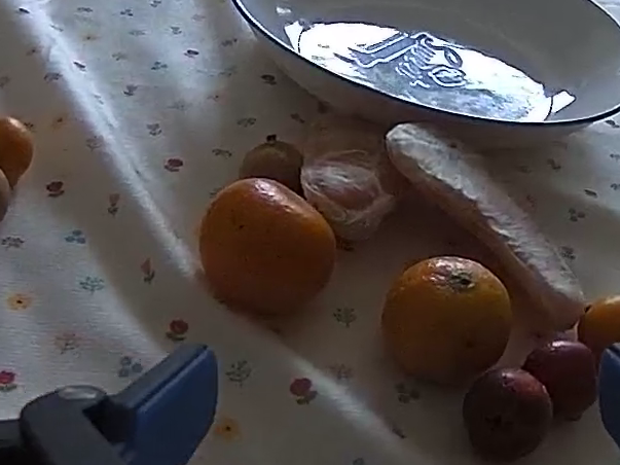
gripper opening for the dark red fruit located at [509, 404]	25 millimeters
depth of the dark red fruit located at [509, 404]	206 millimeters
